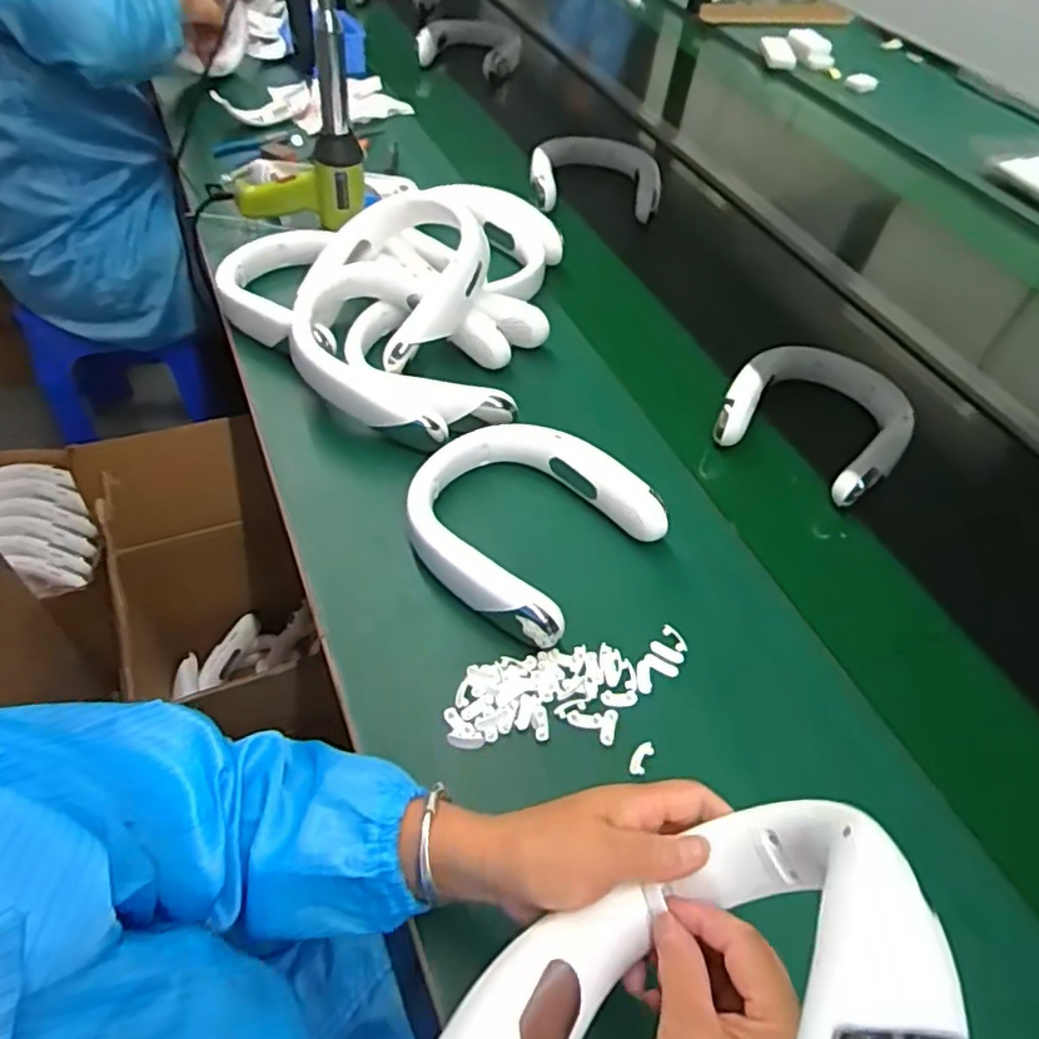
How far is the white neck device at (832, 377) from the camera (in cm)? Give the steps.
Edge pixels: (733, 377), (898, 462)
Actual span ~ 21.4 cm
Span in the image = sqrt((898 - 733)**2 + (462 - 377)**2) = 186 px
Focal length ~ 700 px
Distance = focal length * actual span / span in the image = 700 * 21.4 / 186 = 80.5 cm
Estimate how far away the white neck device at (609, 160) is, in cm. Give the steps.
Edge pixels: (529, 169), (661, 186)
Actual span ~ 21.7 cm
Span in the image = sqrt((661 - 529)**2 + (186 - 169)**2) = 133 px
Distance = focal length * actual span / span in the image = 700 * 21.7 / 133 = 114.2 cm
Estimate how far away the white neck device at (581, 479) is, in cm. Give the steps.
Edge pixels: (412, 479), (564, 631)
Actual span ~ 19.4 cm
Span in the image = sqrt((564 - 412)**2 + (631 - 479)**2) = 215 px
Distance = focal length * actual span / span in the image = 700 * 19.4 / 215 = 63.2 cm
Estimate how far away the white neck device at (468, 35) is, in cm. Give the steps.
Edge pixels: (415, 37), (520, 57)
Actual span ~ 22.1 cm
Span in the image = sqrt((520 - 415)**2 + (57 - 37)**2) = 107 px
Distance = focal length * actual span / span in the image = 700 * 22.1 / 107 = 144.6 cm
